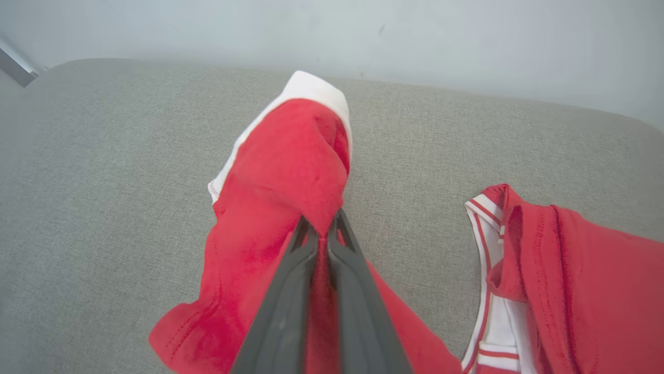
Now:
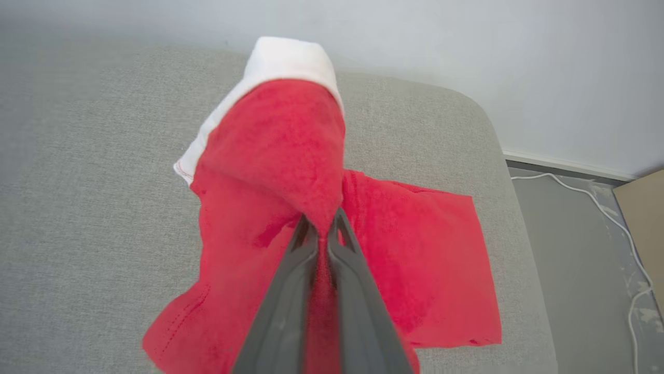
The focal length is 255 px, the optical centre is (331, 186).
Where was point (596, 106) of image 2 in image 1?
out of view
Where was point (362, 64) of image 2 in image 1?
[505, 88]
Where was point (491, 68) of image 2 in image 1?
out of view
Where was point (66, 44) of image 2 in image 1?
[244, 77]
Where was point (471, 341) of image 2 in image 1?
out of view
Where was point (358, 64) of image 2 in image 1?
[501, 87]
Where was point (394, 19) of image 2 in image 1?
[556, 39]
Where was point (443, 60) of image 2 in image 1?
[610, 81]
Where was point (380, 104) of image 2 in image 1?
[553, 131]
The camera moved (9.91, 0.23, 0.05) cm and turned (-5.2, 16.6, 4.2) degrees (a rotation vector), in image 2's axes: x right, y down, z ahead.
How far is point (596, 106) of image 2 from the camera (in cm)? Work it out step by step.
Same point in image 1: out of view, so can't triangulate
Depth by eye ~ 56.0 cm
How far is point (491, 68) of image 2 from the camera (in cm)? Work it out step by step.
Same point in image 1: out of view, so can't triangulate
Depth by eye ~ 49.1 cm
